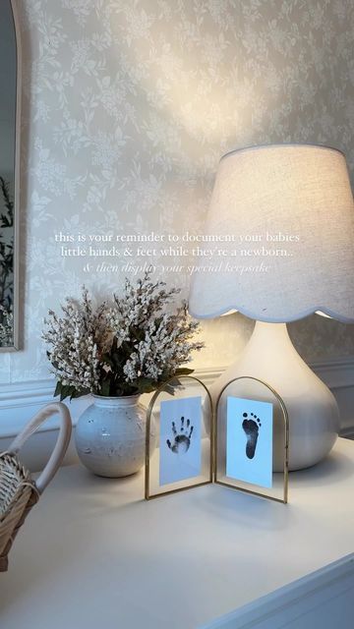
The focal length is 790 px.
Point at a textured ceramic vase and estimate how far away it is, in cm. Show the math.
Position in the image: (112, 435)
Opposite edges: (107, 476), (116, 397)
Size in the image = √((116 − 107)² + (476 − 397)²) = 80 px
True size ≈ 13.2 cm
Depth = focal length × true size / size in the image = 790 × 13.2 / 80 = 130.3 cm
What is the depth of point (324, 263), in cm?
134.5
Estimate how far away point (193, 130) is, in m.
1.645
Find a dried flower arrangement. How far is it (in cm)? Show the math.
Position in the image: (119, 342)
Opposite edges: (48, 358), (198, 324)
Size in the image = √((198 − 48)² + (358 − 324)²) = 154 px
True size ≈ 26.1 cm
Depth = focal length × true size / size in the image = 790 × 26.1 / 154 = 133.9 cm
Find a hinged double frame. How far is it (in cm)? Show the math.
Position in the image: (217, 438)
Opposite edges: (147, 434), (288, 441)
Size in the image = √((288 − 147)² + (441 − 434)²) = 141 px
True size ≈ 23.5 cm
Depth = focal length × true size / size in the image = 790 × 23.5 / 141 = 131.7 cm
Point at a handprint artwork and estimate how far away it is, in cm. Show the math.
Position in the image: (180, 439)
Opposite edges: (176, 482), (183, 398)
Size in the image = √((183 − 176)² + (482 − 398)²) = 84 px
True size ≈ 13.8 cm
Depth = focal length × true size / size in the image = 790 × 13.8 / 84 = 129.8 cm
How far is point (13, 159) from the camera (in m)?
1.370
